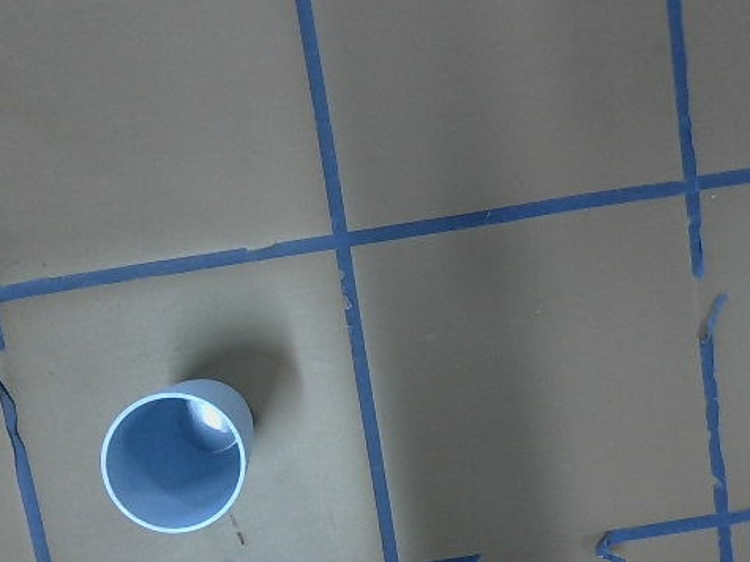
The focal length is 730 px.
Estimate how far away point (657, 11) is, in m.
0.481
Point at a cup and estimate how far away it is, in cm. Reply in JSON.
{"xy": [174, 461], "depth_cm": 48.8}
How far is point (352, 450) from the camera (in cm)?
51.2
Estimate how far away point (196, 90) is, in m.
0.477
